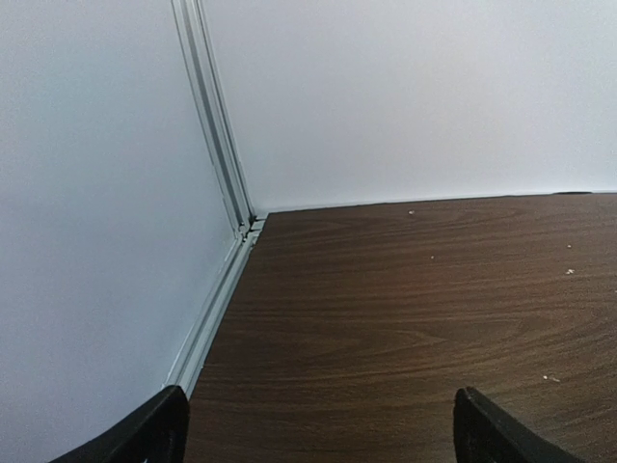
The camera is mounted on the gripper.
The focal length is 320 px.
- the point at <316, 251> distance from lens: 374 millimetres.
- camera depth of the point at <597, 174>: 385 millimetres.
- distance camera to the point at <73, 27>: 167 millimetres.
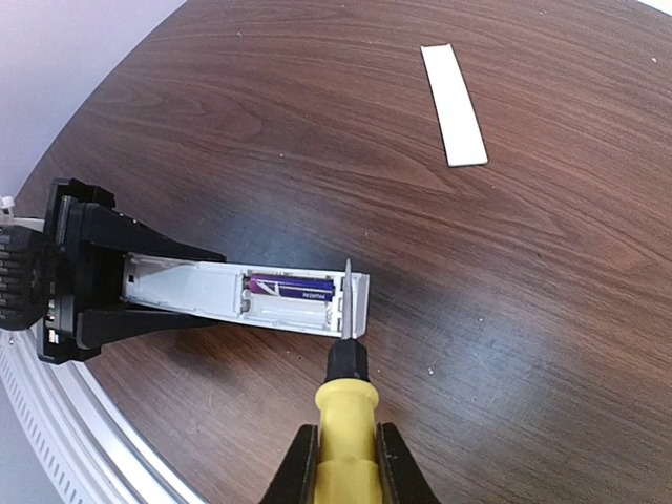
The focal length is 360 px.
- the point at <532, 270> distance from lens: 200 millimetres.
- camera depth of the point at <601, 436>: 149 millimetres.
- distance camera to the point at <167, 267>: 181 millimetres.
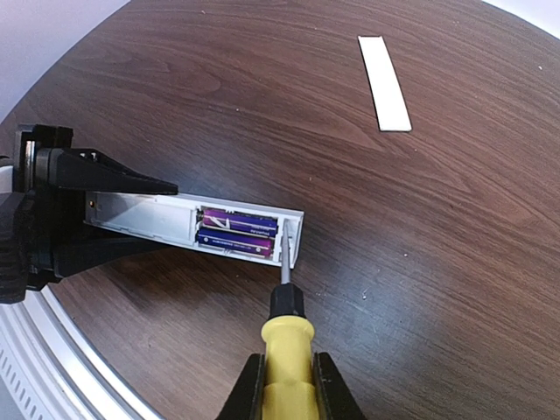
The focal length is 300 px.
- the point at <282, 234> distance from lens: 157 millimetres.
- camera depth of the point at <497, 254>: 186 millimetres.
- distance camera to the point at <266, 56>: 308 millimetres.
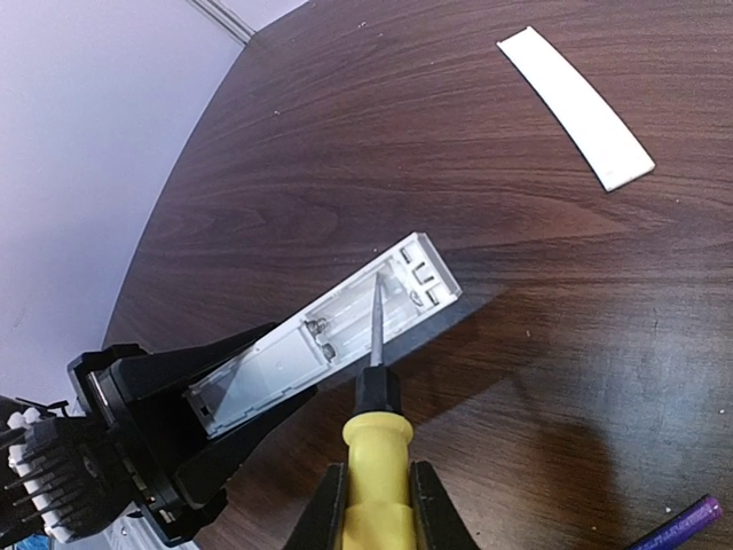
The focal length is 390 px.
- the point at <418, 521> distance from lens: 64 millimetres.
- camera depth of the point at <594, 416>: 131 millimetres.
- distance camera to the point at <591, 307>: 149 millimetres.
